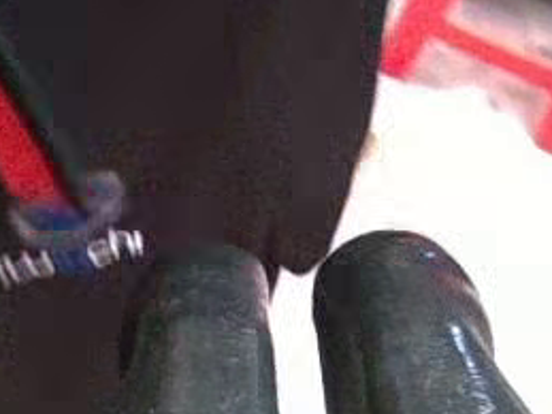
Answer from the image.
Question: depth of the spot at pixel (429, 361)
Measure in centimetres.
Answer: 6.7cm from the camera.

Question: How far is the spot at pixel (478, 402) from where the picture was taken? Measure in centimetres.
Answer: 6.4cm, roughly.

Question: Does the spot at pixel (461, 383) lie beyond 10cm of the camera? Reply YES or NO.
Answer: NO.

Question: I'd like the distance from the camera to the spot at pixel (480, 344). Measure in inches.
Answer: It's 2.9in away.

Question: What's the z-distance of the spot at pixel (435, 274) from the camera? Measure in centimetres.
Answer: 8.7cm.

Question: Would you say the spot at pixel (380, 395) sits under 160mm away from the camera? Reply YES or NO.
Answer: YES.

